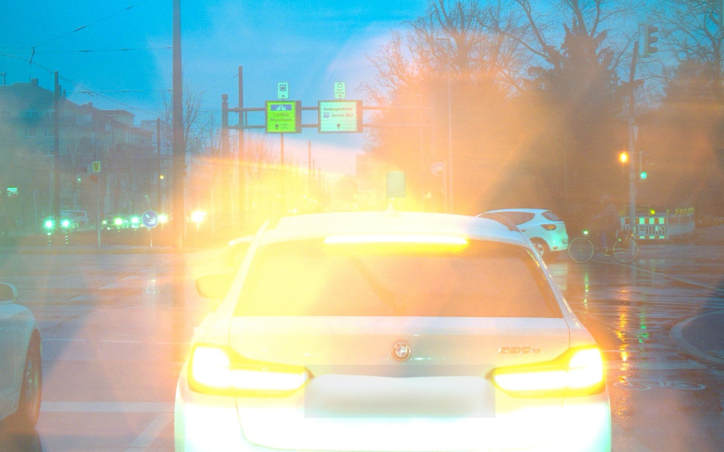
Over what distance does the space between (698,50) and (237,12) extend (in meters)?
53.7

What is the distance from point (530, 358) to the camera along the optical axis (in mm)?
4879

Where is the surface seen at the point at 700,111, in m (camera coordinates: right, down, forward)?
(4.26, -1.43, 16.56)

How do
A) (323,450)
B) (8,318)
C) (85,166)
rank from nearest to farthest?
(323,450) → (8,318) → (85,166)

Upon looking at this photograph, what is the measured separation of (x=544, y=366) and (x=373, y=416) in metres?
0.66

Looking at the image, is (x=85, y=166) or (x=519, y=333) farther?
(x=85, y=166)

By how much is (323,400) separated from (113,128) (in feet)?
148

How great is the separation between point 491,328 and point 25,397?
171 inches

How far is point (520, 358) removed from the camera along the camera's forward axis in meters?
4.87

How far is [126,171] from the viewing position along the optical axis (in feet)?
160

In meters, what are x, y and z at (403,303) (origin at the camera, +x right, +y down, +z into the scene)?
(0.16, 0.29, 4.88)

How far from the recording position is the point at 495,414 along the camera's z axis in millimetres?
4879

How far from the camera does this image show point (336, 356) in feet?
16.0

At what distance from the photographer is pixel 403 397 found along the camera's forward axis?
4850mm

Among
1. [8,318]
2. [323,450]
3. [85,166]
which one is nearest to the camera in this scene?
[323,450]

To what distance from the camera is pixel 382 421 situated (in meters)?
4.83

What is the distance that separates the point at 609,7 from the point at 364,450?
12813 mm

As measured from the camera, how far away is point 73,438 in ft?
15.6

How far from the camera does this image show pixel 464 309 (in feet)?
16.0

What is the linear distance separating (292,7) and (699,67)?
2107 inches

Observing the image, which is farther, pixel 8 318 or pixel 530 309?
pixel 8 318

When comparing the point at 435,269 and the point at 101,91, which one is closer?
the point at 435,269

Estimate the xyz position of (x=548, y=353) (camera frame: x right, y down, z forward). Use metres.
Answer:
(0.69, 0.47, 4.88)
